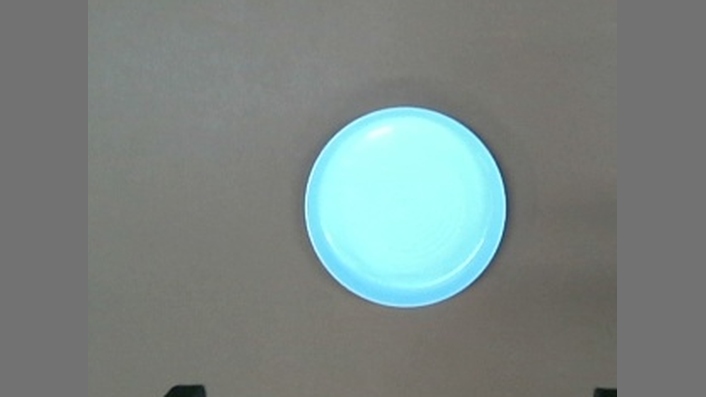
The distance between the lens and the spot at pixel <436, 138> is 602 mm.
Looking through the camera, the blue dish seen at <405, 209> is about 616 mm away.
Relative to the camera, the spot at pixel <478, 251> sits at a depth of 601 mm.
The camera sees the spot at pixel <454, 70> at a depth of 596 mm.
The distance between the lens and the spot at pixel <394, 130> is 604 mm.
